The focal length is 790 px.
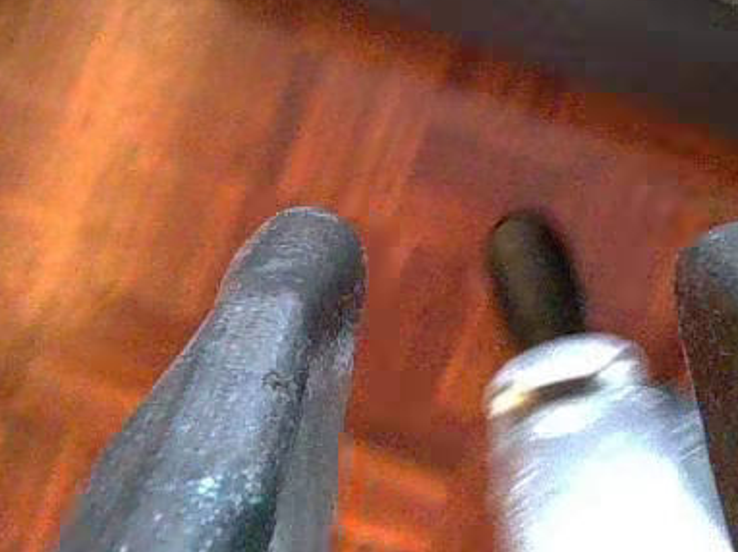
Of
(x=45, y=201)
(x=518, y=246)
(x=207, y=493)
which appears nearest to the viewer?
(x=207, y=493)

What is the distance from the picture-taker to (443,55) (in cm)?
66.5

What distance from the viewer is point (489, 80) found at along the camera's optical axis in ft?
2.169

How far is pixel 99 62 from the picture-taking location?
70.9 cm

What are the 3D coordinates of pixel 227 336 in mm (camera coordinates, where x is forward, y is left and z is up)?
(71, 12, -5)

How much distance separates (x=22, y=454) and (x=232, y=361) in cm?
75.2

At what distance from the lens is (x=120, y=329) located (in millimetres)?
720

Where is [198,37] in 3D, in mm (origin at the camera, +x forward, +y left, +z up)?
(694, 150, 211)

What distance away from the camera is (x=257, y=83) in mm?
689

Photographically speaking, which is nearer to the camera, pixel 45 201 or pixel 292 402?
pixel 292 402

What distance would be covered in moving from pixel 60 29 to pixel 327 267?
71.5cm

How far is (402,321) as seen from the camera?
0.691 m

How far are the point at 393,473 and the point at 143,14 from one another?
18.26 inches

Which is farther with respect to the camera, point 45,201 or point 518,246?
point 45,201

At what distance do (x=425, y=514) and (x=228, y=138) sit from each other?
37.5cm

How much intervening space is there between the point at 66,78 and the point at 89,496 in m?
0.723

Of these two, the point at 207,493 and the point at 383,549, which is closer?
the point at 207,493

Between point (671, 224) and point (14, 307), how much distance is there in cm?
58.6

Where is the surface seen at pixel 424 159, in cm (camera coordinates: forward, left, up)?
(67.5, -4.9, 10.2)

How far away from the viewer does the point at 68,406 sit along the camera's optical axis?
732 millimetres

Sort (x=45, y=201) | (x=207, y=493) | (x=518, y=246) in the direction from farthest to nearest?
(x=45, y=201)
(x=518, y=246)
(x=207, y=493)

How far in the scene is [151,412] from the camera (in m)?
0.067

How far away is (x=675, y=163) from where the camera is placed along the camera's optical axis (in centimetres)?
64.4
